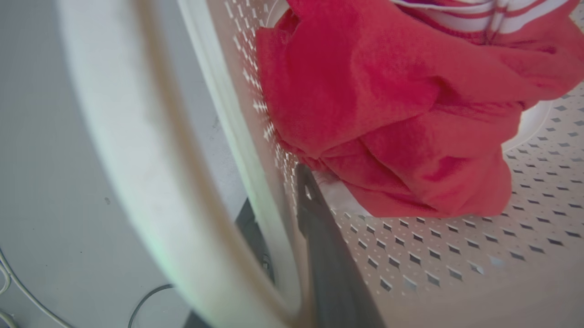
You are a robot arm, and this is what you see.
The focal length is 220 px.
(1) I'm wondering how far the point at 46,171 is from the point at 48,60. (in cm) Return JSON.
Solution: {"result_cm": 19.7}
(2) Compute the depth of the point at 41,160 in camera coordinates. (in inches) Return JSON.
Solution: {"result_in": 15.1}
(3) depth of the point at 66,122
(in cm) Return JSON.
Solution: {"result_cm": 37.7}
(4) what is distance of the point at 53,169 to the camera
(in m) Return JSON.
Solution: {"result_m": 0.390}
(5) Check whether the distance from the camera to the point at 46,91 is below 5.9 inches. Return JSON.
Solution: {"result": false}
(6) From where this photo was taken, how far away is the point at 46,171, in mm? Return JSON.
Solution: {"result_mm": 389}
